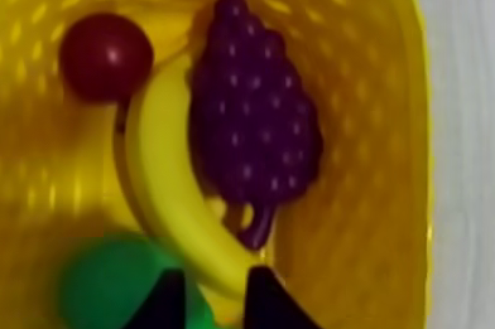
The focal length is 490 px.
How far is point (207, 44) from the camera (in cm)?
26.6
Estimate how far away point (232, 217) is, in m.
0.265
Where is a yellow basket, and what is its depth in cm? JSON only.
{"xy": [375, 167], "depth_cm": 23.0}
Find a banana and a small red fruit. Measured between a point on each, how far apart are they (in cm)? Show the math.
Banana: at (164, 179), depth ≈ 25.5 cm
Small red fruit: at (105, 57), depth ≈ 25.4 cm
Gap across the image ≈ 7.2 cm
Depth gap = 25.5 - 25.4 = 0.1 cm
Straight-line distance = √(gap across the image² + depth gap²) = √(7.2² + 0.1²) = 7.2 cm
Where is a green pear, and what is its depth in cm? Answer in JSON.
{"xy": [105, 294], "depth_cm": 23.1}
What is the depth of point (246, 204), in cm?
26.1
